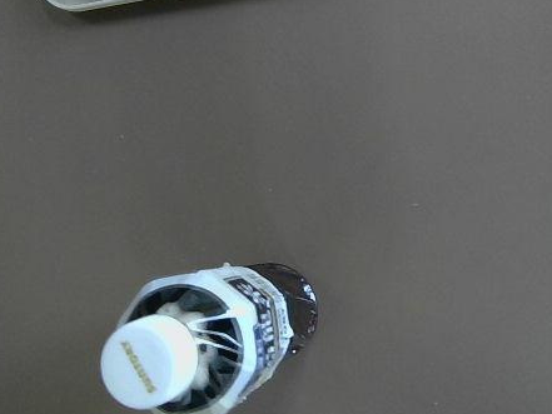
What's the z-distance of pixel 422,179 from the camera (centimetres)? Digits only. 39.4
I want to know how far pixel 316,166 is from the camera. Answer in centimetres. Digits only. 41.2
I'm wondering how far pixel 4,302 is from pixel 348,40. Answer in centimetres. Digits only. 32.7
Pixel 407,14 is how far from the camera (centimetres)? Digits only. 40.7
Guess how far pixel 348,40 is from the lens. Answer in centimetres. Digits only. 41.5
